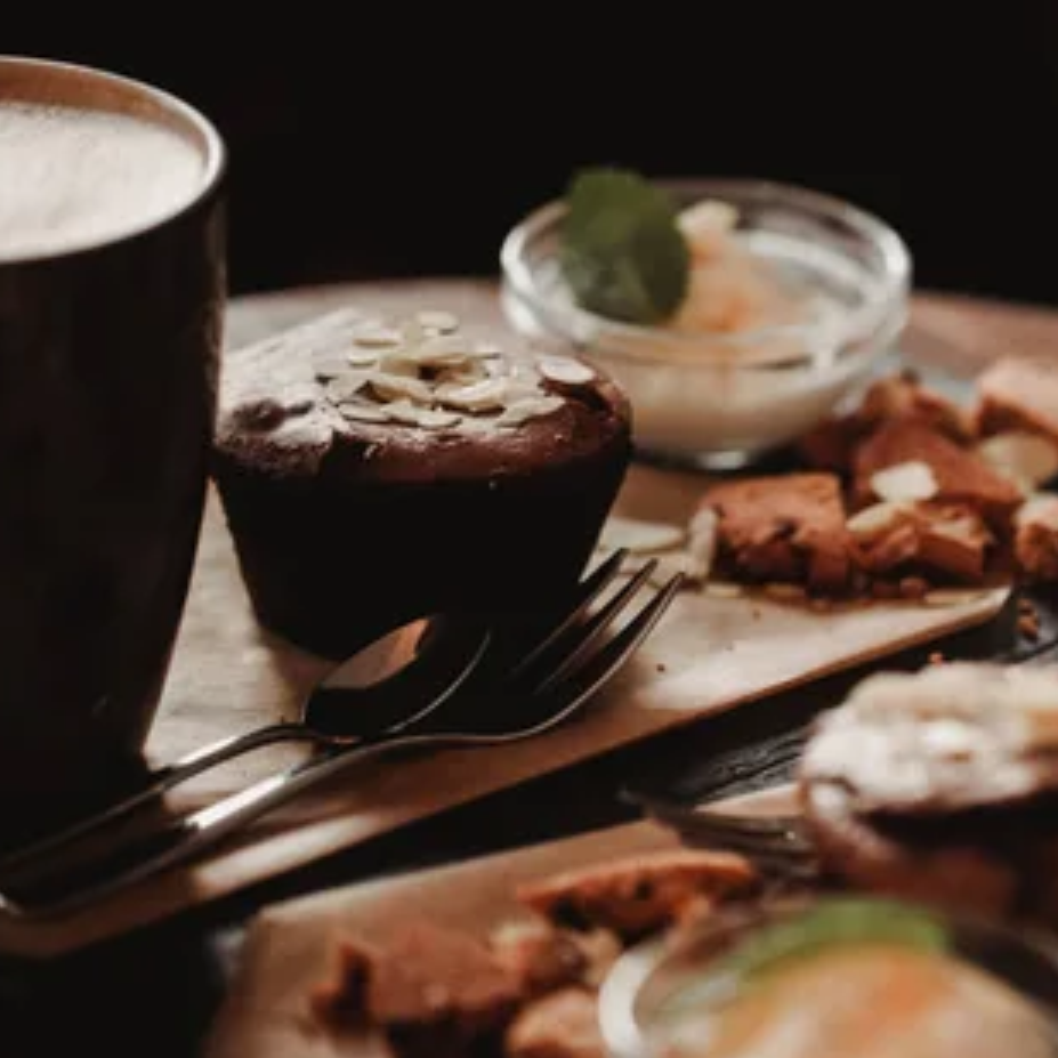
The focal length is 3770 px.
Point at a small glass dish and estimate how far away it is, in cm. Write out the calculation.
Location: (731, 364)
Edge pixels: (522, 333), (905, 309)
Apparent size = √((905 − 522)² + (333 − 309)²) = 384 px
Physical size ≈ 7.7 cm
Depth = focal length × physical size / apparent size = 3770 × 7.7 / 384 = 75.6 cm
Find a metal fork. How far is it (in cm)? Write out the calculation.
Location: (460, 720)
Edge pixels: (8, 912), (679, 583)
Apparent size = √((679 − 8)² + (912 − 583)²) = 747 px
Physical size ≈ 12.6 cm
Depth = focal length × physical size / apparent size = 3770 × 12.6 / 747 = 63.6 cm
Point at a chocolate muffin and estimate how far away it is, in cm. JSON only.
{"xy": [1046, 813], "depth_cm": 55.2}
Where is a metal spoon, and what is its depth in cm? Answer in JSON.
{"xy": [323, 720], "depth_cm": 62.7}
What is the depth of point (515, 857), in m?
0.60
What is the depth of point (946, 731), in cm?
56.5
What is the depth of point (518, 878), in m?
0.59
